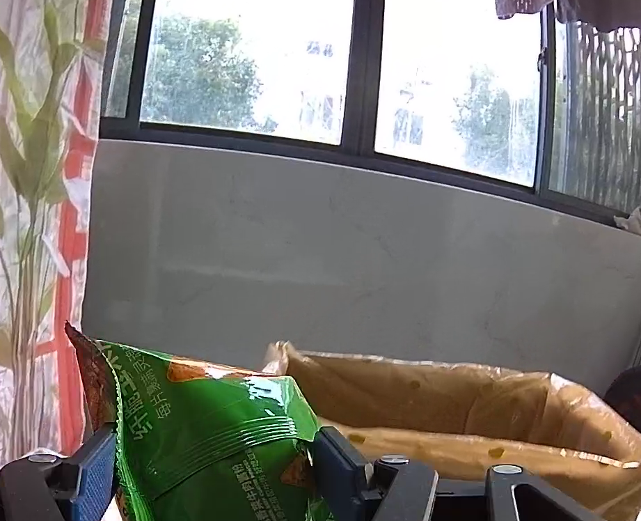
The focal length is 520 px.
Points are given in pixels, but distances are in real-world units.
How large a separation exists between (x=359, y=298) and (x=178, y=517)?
4.879 feet

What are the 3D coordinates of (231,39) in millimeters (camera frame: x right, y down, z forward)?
(-259, -721, 1569)

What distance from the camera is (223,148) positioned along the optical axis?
1.556 m

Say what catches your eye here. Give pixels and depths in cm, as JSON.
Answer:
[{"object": "puffy green snack bag", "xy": [221, 468], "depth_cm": 12.1}, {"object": "open brown cardboard box", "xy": [472, 419], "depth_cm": 48.2}]

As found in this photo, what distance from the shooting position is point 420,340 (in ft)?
5.422

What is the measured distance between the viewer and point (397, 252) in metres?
1.600

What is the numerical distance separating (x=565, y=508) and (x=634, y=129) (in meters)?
2.423

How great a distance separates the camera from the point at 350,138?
168.1 cm

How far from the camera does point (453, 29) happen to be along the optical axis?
5.606 feet

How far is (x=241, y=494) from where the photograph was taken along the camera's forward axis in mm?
119

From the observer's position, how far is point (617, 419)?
376 millimetres

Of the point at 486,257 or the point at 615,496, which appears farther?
the point at 486,257

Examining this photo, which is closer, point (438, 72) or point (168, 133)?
point (168, 133)

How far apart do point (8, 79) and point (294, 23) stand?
1295 millimetres

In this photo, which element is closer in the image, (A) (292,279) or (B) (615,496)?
(B) (615,496)

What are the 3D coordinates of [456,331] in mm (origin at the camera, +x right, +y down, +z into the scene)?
(453, 224, 1674)

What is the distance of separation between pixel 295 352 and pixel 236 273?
1.069 meters

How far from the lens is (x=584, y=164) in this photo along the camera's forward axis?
74.79 inches
